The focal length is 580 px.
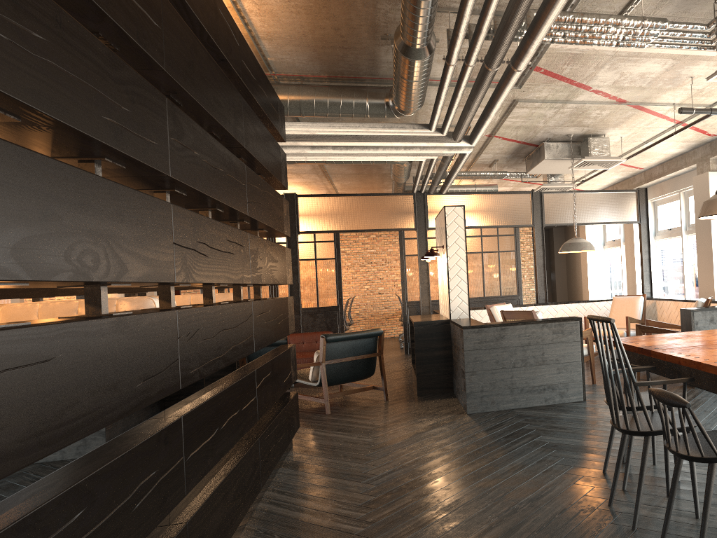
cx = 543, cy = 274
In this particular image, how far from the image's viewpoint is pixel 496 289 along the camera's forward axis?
10.9 m

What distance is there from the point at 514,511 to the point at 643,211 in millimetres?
8028

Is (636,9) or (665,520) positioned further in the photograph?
(636,9)

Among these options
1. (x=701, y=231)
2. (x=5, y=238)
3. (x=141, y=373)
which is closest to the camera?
(x=5, y=238)

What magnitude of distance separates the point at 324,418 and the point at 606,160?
4.54m

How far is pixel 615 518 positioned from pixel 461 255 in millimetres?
4164

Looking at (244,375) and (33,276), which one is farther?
(244,375)

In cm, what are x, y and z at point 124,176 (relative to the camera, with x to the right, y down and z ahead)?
(-148, -35, 206)

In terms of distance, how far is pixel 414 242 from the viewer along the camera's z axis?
10497 mm

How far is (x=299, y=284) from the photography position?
8964mm

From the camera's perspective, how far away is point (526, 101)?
239 inches

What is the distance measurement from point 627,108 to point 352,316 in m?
9.41

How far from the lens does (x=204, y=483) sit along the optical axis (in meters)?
2.49

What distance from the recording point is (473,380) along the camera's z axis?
5.47m

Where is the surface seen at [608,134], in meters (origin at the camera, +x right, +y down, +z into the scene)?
(0.86, -1.87, 7.79)

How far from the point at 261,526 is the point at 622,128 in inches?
236

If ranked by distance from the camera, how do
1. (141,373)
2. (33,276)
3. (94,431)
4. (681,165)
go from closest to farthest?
(33,276), (94,431), (141,373), (681,165)

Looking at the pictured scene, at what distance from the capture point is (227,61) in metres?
3.04

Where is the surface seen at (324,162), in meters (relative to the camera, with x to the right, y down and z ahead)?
(-2.62, -1.35, 6.98)

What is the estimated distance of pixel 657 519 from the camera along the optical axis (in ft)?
9.58

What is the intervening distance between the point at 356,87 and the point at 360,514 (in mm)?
3569

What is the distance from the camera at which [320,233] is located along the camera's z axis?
9143 millimetres

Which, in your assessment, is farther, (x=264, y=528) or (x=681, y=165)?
(x=681, y=165)
